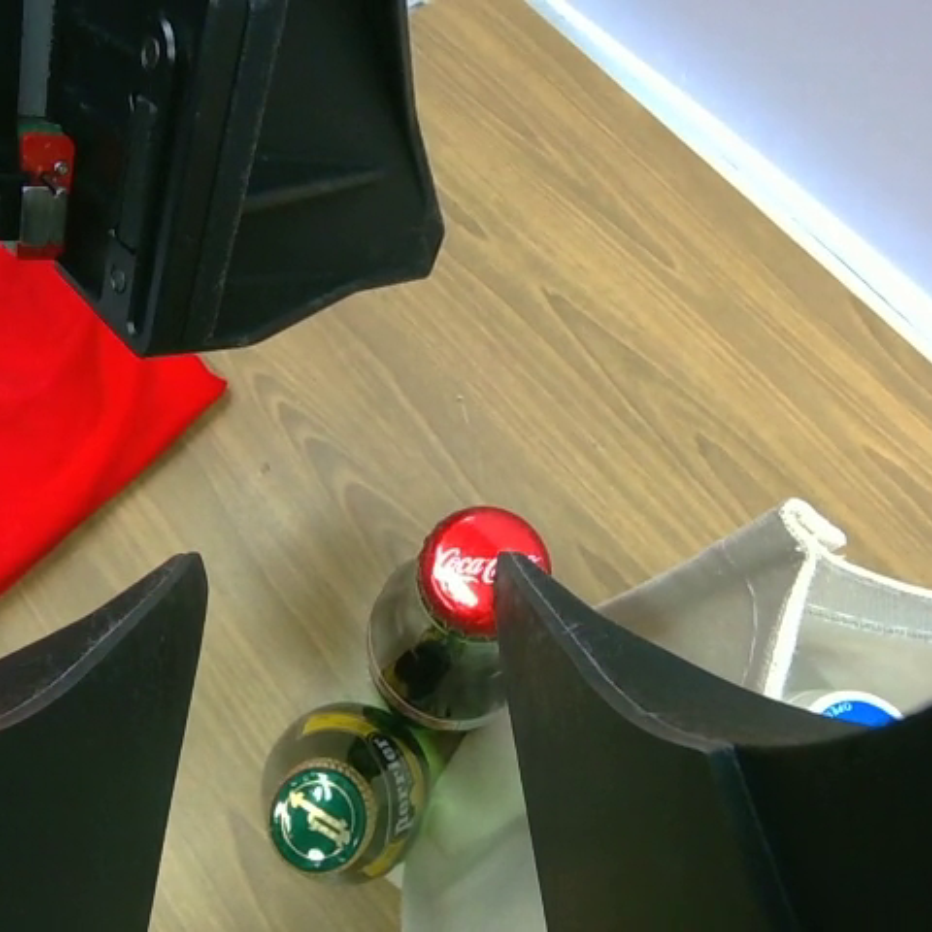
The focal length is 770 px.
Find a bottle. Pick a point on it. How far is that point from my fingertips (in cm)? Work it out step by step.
Where the fingertips would meet: pixel (346, 571), depth: about 14.9 cm
Bottle: pixel (348, 771), depth: about 20.2 cm
Forward = object depth - fingertip depth = 20.2 - 14.9 = 5.3 cm
Right of the fingertips: about -0.2 cm
Down from the fingertips: about 6.0 cm
Straight-line distance = sqrt(forward^2 + right^2 + down^2) = sqrt(5.3^2 + (-0.2)^2 + 6.0^2) = 8.0 cm
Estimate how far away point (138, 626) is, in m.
0.109
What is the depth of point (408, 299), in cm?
45.6
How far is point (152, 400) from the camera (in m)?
0.417
